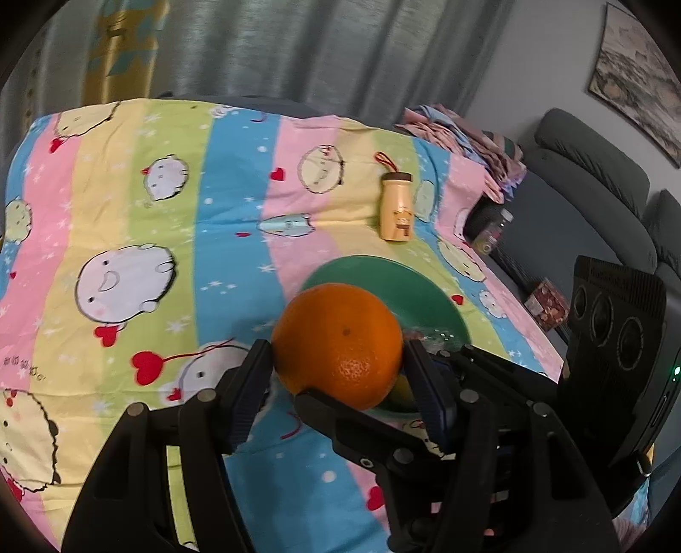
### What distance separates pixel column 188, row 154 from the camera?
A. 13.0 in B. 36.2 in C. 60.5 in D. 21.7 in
A

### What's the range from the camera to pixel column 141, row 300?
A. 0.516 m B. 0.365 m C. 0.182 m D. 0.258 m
D

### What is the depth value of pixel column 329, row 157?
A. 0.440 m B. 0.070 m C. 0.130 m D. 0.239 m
A

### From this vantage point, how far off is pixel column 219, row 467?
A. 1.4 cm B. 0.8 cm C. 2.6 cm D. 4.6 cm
D

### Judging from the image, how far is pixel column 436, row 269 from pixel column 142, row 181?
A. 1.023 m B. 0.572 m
B

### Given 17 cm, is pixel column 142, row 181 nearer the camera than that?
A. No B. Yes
A

